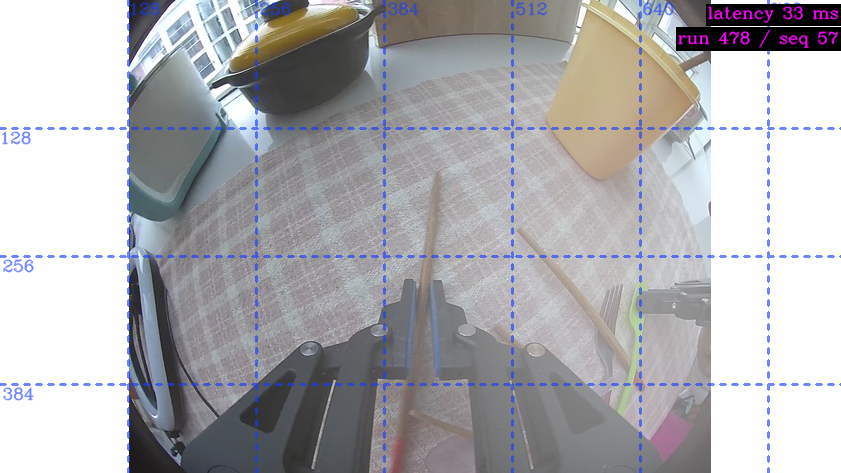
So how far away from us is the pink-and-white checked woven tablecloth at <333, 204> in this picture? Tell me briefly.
0.145 m or so.
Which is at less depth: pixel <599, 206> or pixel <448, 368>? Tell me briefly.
Closer: pixel <448, 368>
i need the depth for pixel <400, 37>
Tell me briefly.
That's 0.235 m.
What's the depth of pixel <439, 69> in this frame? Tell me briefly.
About 0.211 m.
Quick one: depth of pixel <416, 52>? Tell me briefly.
It's about 0.230 m away.
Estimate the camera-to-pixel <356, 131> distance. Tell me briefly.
Roughly 0.169 m from the viewpoint.
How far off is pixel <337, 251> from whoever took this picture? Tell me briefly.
Estimated at 0.134 m.
